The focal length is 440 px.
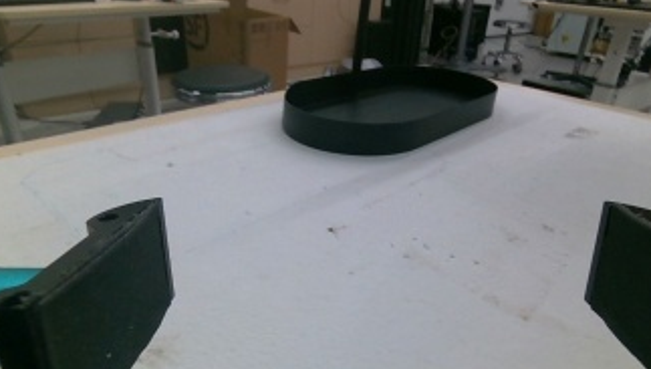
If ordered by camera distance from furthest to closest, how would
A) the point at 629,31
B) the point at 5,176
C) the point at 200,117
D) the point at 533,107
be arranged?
1. the point at 629,31
2. the point at 533,107
3. the point at 200,117
4. the point at 5,176

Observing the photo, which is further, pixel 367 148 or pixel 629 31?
pixel 629 31

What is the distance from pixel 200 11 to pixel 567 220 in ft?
5.256

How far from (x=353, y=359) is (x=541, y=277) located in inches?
5.03

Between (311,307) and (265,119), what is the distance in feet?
0.953

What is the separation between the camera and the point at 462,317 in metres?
0.214

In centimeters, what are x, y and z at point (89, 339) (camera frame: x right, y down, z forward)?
(-3.3, 2.2, 6.2)

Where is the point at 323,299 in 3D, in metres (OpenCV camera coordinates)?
(-0.001, 0.059, 0.222)

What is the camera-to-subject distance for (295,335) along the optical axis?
19.9 cm

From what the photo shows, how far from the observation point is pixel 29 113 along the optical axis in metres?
1.962

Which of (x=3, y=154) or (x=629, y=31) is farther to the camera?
(x=629, y=31)

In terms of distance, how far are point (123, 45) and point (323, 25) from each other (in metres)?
1.474

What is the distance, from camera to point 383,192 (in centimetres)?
33.1

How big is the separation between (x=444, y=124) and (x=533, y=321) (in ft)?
0.839

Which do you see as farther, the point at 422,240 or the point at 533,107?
the point at 533,107

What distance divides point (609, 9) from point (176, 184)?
2.010 metres

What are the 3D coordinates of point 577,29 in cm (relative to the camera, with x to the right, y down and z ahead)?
(227.5, -140.1, 390.2)

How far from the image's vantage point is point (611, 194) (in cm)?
34.8

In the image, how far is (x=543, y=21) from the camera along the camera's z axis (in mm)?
4224

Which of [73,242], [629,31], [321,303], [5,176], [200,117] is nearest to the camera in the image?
[321,303]

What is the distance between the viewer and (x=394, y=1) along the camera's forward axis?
278.0 centimetres

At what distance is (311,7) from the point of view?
303.2 cm

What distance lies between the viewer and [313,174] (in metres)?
0.354
